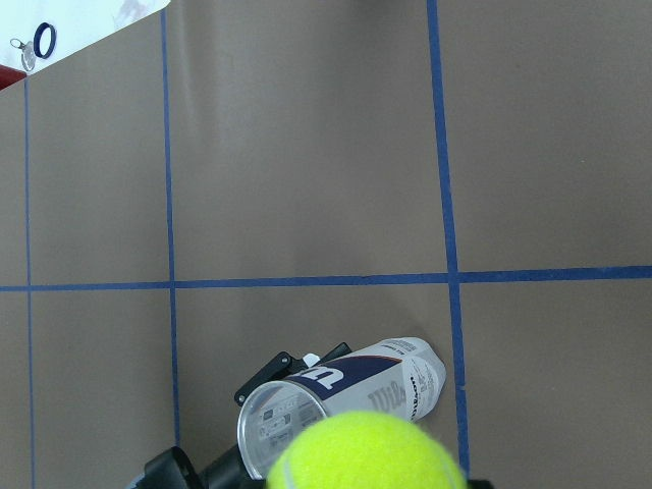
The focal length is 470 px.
The depth of point <85, 268> exceeds that of point <360, 420> by 63 centimeters.
Out of point <160, 141> and point <645, 182>, the one further from the camera is point <160, 141>.
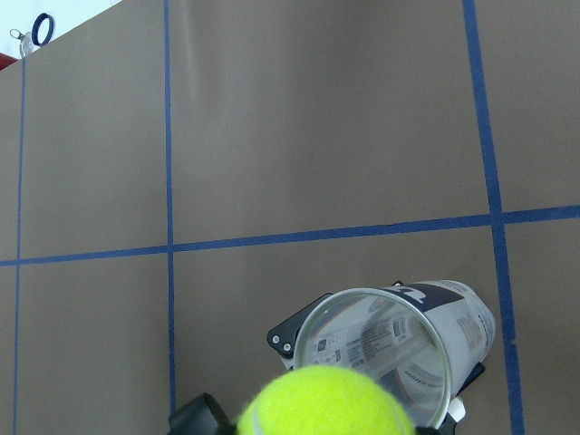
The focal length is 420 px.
The depth of point <79, 261> exceeds that of point <406, 254> by 28 centimeters.
Out of point <194, 365> and point <437, 95>, the one further from the camera is point <194, 365>.
